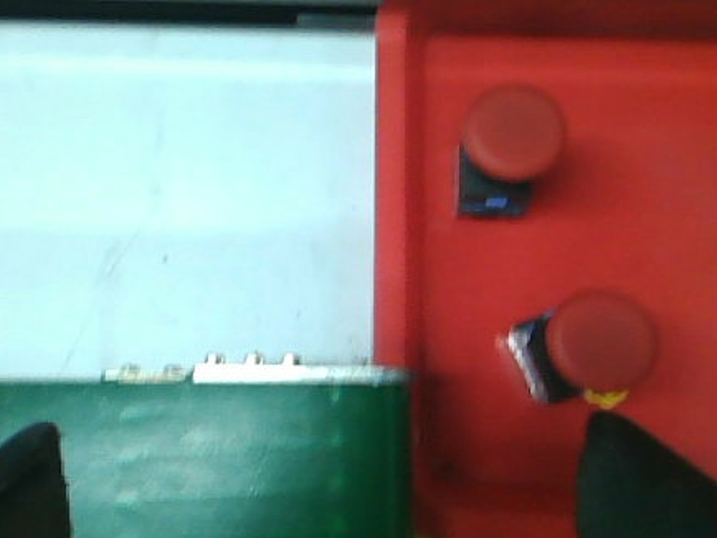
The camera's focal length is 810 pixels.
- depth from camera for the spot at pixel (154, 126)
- Estimated at 377 mm.
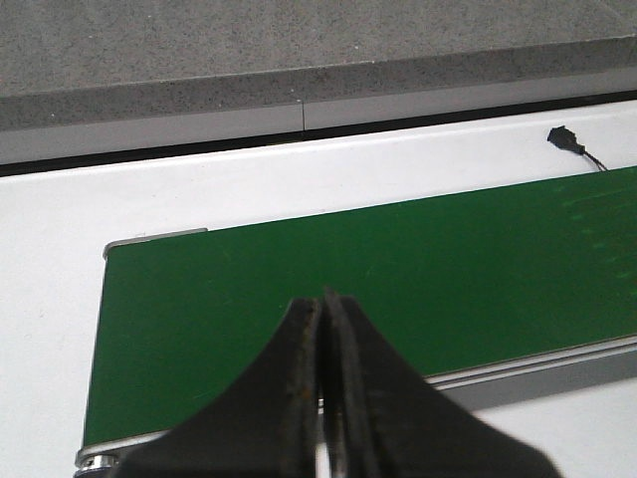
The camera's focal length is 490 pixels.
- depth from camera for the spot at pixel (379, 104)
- Estimated at 567 mm.
